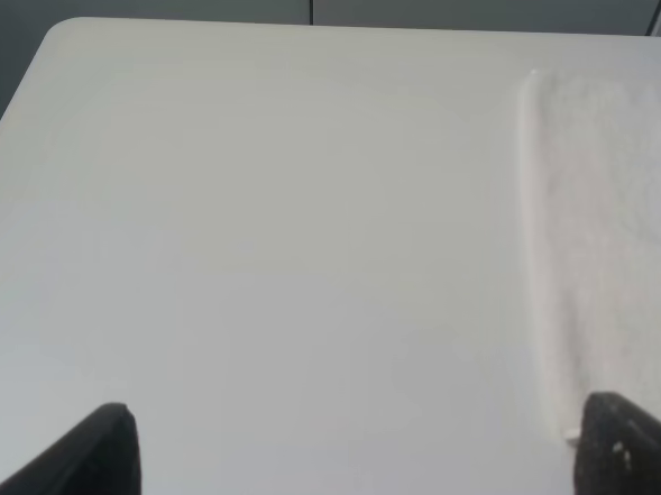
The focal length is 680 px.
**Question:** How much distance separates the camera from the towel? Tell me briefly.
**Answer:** It's roughly 0.49m from the lens.

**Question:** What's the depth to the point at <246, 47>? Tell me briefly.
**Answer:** Roughly 0.65m from the viewpoint.

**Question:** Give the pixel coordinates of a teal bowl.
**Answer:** I can't spot any teal bowl.

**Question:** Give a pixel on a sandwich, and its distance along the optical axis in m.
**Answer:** I can't spot any sandwich.

